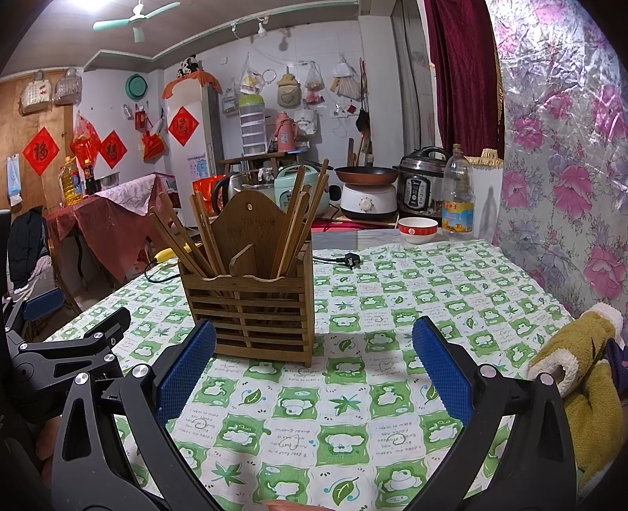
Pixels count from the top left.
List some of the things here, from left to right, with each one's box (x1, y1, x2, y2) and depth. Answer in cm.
- wooden chopstick: [149, 206, 203, 276], 23.5 cm
- wooden chopstick: [195, 191, 226, 275], 27.7 cm
- pink thermos: [274, 112, 298, 152], 194.0 cm
- light green rice cooker: [274, 164, 329, 217], 90.6 cm
- wooden chopstick: [287, 159, 329, 273], 24.5 cm
- brown frying pan: [335, 166, 398, 186], 80.0 cm
- white electric cooker: [340, 184, 397, 221], 86.1 cm
- black electric pressure cooker: [394, 147, 452, 224], 79.7 cm
- red and white bowl: [398, 217, 438, 244], 61.8 cm
- clear plastic oil bottle: [442, 144, 475, 241], 62.3 cm

